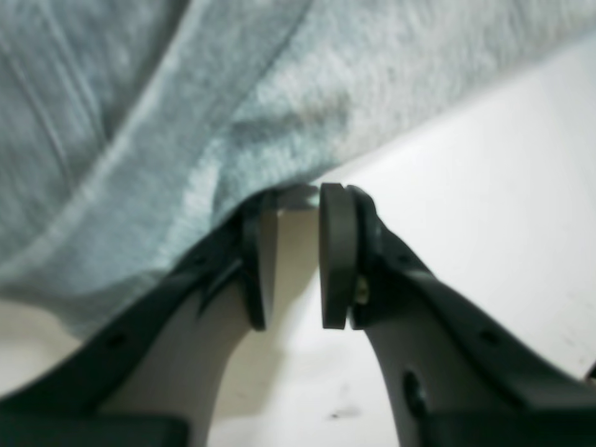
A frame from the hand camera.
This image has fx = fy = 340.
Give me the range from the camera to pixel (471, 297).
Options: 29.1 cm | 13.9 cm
13.9 cm
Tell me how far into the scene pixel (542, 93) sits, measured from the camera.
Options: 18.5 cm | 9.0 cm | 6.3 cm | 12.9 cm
12.9 cm
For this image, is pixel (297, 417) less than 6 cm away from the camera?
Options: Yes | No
No
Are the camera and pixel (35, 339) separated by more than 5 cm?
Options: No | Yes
Yes
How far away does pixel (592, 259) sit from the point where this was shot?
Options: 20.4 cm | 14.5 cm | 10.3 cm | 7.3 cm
14.5 cm
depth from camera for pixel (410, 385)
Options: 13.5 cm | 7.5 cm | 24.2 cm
7.5 cm
